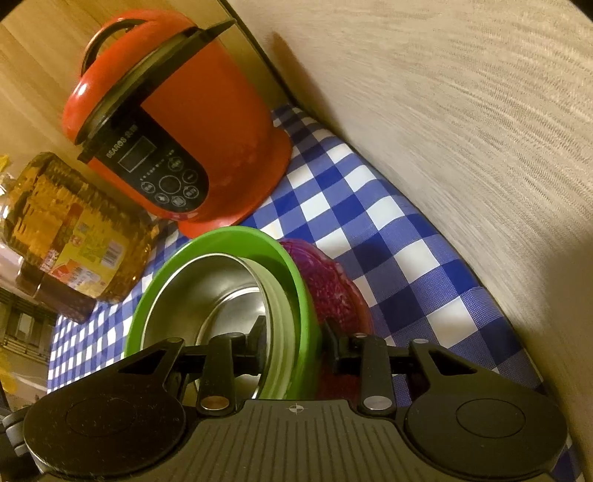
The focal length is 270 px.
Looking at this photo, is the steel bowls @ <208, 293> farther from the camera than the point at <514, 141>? yes
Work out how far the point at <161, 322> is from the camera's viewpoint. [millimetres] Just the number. 169
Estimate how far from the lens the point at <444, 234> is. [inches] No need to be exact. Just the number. 8
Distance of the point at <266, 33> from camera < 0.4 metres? yes
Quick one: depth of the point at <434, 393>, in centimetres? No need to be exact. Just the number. 6
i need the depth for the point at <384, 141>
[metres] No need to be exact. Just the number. 0.20
